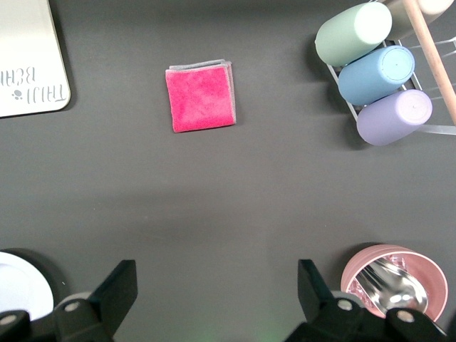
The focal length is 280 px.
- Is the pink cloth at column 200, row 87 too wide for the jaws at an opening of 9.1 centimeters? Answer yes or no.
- yes
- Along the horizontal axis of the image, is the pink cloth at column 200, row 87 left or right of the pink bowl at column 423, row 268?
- left
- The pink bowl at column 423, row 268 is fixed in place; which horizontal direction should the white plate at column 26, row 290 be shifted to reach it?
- right
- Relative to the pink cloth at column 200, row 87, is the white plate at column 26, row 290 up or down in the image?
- down
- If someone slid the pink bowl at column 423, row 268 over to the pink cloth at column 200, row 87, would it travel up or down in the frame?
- up
